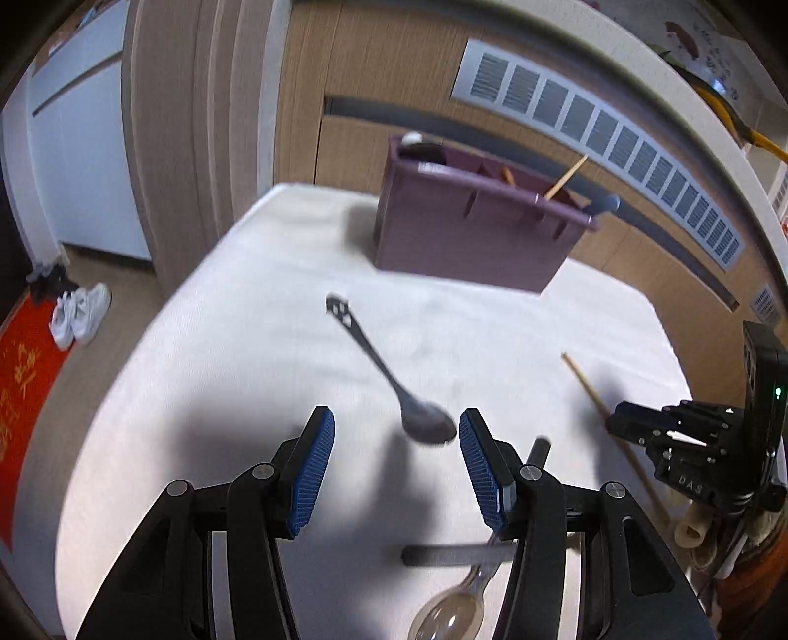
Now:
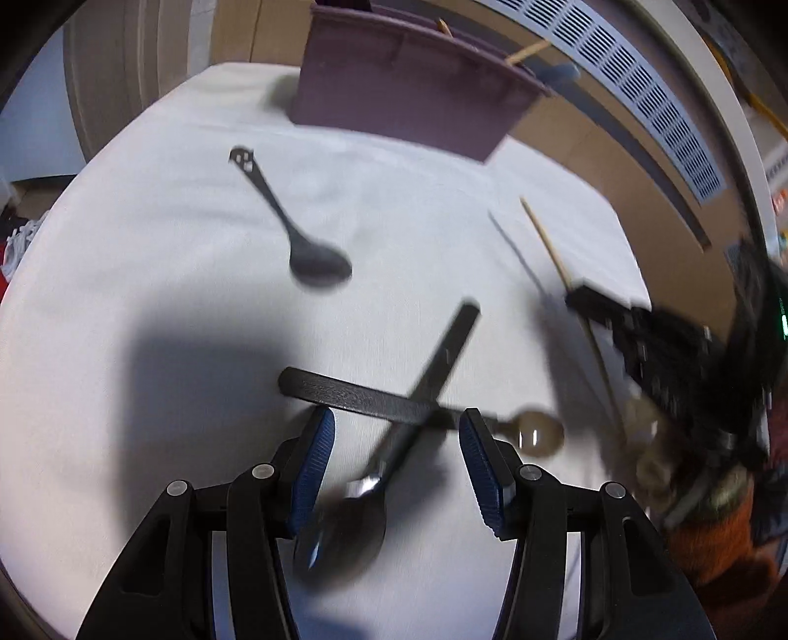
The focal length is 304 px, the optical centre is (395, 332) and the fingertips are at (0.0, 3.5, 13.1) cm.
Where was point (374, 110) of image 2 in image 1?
[450, 259]
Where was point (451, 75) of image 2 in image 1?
[516, 223]
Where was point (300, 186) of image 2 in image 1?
[396, 343]
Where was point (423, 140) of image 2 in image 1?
[491, 281]
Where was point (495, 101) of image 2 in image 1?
[551, 240]
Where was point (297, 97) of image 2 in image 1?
[379, 243]
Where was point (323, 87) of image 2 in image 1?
[406, 238]
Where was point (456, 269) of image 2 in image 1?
[530, 413]
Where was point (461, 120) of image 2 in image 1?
[523, 262]
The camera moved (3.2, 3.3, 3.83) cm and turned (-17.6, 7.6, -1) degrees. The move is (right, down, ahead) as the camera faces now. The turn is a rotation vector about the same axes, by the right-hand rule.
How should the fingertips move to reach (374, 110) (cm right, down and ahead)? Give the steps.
Same point in image 1: (450, 259)
Lens distortion: too large to triangulate
Depth by eye ≈ 18.5 cm
Right of the camera ≈ -1.6 cm
Down from the camera ≈ -16.9 cm
From the fingertips = (right, down, depth) - fingertips = (-1.6, -16.9, 18.5) - (0.0, 3.5, 13.1) = (-1.6, -20.4, 5.4) cm
Is that point where the fingertips would close? no
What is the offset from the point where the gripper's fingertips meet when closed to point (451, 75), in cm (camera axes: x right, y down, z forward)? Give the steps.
Same point in image 1: (516, 223)
Lens distortion: significant, but it mostly cancels in the depth
With the camera's turn undone = (516, 223) rotated by (17.6, -7.6, 1) degrees = (491, 111)
Parallax in x = 491 - 451 = 40 px
Pixels from centre = 491 - 395 = 96 px
Depth = (focal length · move right - pixels from centre · move ahead) / parallax = (304 · 3.2 - 96 · 3.83) / 40 = (972.8 - 367.68) / 40 = 605.12 / 40 = 15.1 cm
Right of the camera ≈ 3.9 cm
Down from the camera ≈ -17.9 cm
From the fingertips = (right, down, depth) - fingertips = (3.9, -17.9, 15.1) - (0.0, 3.5, 13.1) = (3.9, -21.4, 2.0) cm
Is that point where the fingertips would close? no
